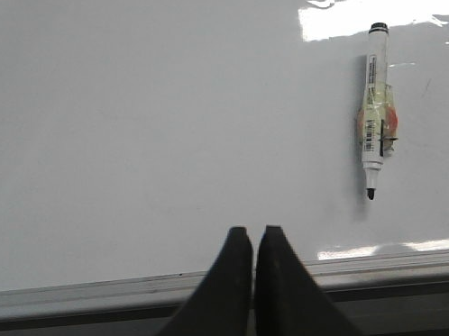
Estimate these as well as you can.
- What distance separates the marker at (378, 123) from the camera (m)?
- 0.325 m from the camera.
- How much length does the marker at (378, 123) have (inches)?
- Estimated 5.3 in.
